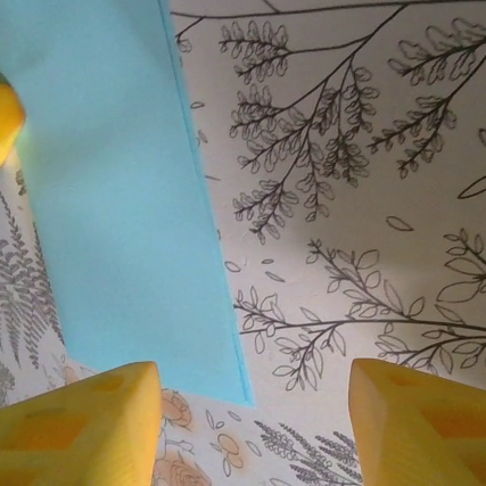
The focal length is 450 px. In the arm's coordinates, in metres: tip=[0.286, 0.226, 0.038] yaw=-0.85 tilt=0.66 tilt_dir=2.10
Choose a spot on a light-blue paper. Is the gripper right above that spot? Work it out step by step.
Light-blue paper: at (71, 14)
Spot straight below the gripper: (317, 324)
Offset right in the picture ≈ -0.084 m
Offset up in the picture ≈ 0.079 m
Picture right, in the arm's axes = (cos(yaw), sin(yaw)) = (cos(-0.85), sin(-0.85)) = (0.660, -0.751)
Picture up, in the arm's axes = (-sin(yaw), cos(yaw)) = (0.751, 0.660)
Move = offset right · picture right + offset up · picture up = -0.084 · (0.660, -0.751) + 0.079 · (0.751, 0.660) = (0.004, 0.115) m
Target = tip + move = (0.286, 0.226) + (0.004, 0.115) = (0.290, 0.341) m
Distance to move = √(0.004² + 0.115²) = 0.115 m
Lined up (within 0.02 m)? 0.115 ≥ 0.02, so no
